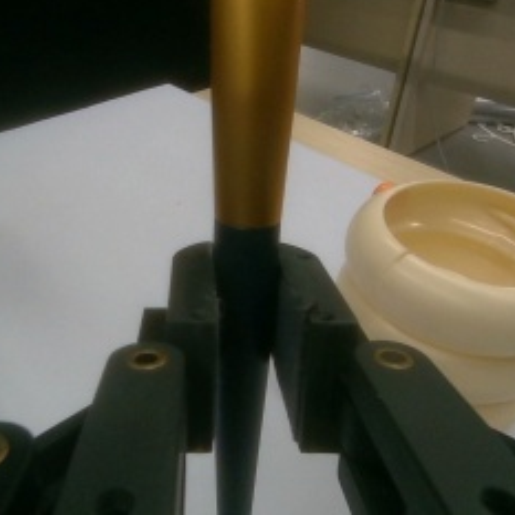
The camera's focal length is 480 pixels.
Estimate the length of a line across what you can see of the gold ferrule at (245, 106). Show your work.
Physical size ≈ 1.2 cm
Edges: (213, 106), (292, 106)
Size in pixels = 292 - 213 = 79 px
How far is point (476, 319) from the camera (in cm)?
17.9
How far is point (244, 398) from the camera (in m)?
0.092
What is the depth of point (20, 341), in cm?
29.0
